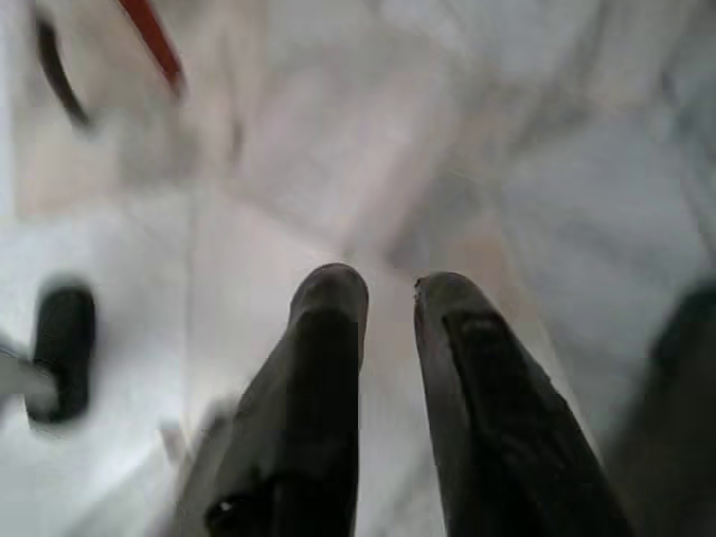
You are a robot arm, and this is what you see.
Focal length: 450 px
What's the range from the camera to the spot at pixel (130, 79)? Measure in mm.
604 mm.
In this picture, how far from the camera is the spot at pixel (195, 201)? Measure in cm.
61.0 cm.
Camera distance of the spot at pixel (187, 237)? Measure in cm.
61.0 cm.
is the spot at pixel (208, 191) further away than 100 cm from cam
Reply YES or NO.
NO.
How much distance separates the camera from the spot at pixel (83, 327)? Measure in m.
0.598 m.
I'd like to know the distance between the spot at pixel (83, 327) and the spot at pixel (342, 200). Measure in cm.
38.9 cm.
